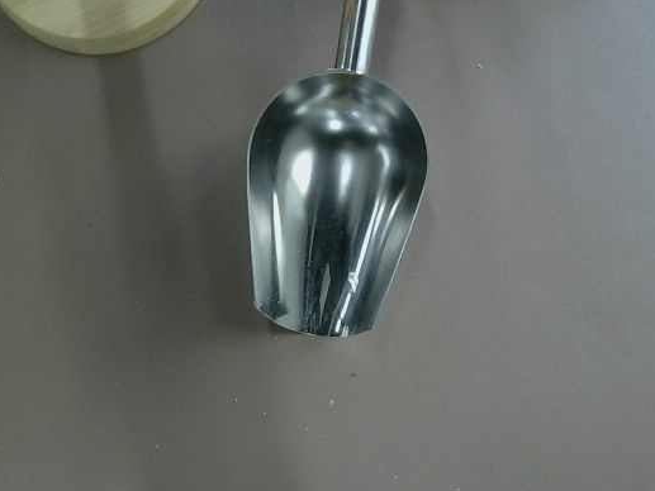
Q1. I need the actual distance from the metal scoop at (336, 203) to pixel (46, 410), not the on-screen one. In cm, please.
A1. About 21.4 cm, straight-line.

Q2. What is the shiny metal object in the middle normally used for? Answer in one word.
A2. Scooping

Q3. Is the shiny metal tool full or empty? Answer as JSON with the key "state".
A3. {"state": "empty"}

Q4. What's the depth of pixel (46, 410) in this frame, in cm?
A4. Depth: 35.2 cm.

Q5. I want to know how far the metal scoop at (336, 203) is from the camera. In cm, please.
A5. The camera is 32.4 cm from the metal scoop at (336, 203).

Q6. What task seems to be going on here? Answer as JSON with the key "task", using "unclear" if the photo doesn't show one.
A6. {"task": "unclear"}

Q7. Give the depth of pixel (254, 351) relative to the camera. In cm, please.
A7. Close to 34.9 cm.

